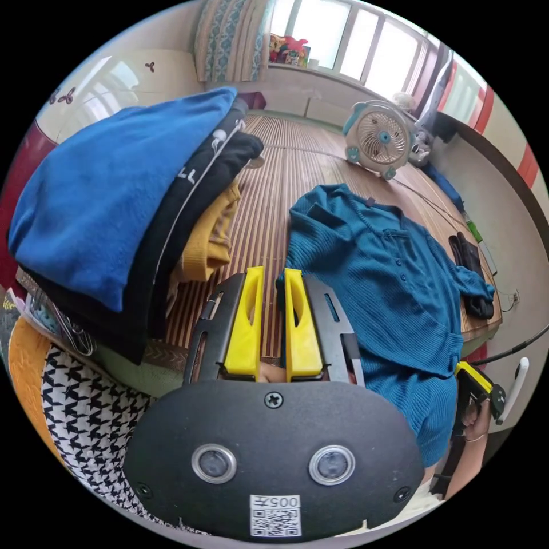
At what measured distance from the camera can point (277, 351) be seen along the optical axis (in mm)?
208

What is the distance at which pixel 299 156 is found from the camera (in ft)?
1.521

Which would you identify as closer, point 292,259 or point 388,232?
point 292,259

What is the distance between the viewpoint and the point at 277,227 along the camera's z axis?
29.6cm

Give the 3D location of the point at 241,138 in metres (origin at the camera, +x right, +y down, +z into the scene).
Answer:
(-0.051, -0.203, 0.180)

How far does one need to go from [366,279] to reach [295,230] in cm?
15.6

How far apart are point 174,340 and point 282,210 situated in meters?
0.305

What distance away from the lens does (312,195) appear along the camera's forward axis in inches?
12.17

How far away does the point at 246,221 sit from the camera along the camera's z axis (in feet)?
0.974

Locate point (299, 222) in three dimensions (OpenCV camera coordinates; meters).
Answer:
(0.041, -0.100, 0.275)

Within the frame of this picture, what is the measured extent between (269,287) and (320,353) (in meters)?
0.181

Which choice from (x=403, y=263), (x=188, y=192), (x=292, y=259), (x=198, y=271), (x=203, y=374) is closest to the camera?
(x=203, y=374)

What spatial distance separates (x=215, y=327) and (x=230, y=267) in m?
0.184

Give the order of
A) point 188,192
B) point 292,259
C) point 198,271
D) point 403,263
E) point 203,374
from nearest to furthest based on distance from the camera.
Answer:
point 203,374 < point 188,192 < point 198,271 < point 292,259 < point 403,263

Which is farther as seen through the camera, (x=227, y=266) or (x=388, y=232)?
(x=388, y=232)

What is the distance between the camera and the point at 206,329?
0.248 feet

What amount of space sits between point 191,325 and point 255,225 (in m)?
0.207

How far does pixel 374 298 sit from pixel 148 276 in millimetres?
317

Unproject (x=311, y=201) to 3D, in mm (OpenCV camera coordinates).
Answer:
(73, -160, 308)

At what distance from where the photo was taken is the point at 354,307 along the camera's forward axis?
0.250 m

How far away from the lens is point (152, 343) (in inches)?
7.27

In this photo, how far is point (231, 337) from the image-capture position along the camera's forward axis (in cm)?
7.4

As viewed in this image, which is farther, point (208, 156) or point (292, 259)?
point (292, 259)
